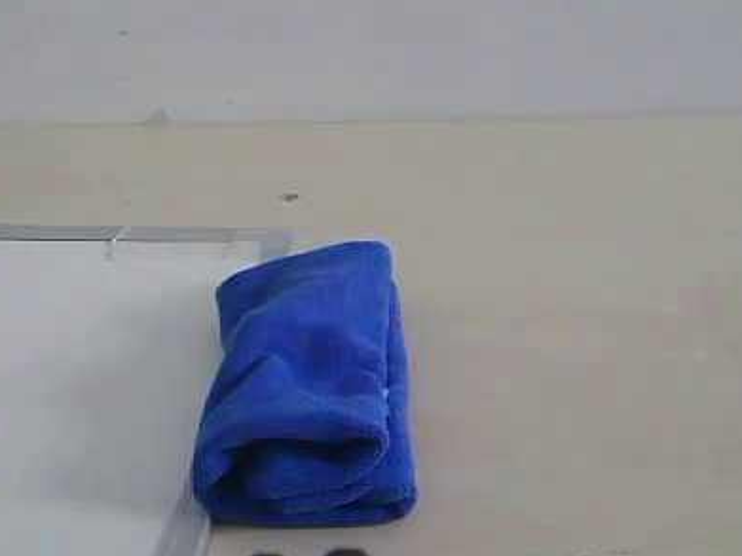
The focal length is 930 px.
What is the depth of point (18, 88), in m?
0.68
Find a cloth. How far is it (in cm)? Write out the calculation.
Position in the image: (308, 386)
Opposite edges: (211, 384), (408, 384)
Apparent span = 408 - 211 = 197 px
Real span ~ 8.5 cm
Distance from the camera = focal length * real span / apparent span = 930 * 8.5 / 197 = 40.1 cm
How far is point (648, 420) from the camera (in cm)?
39.0
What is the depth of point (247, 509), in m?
0.36
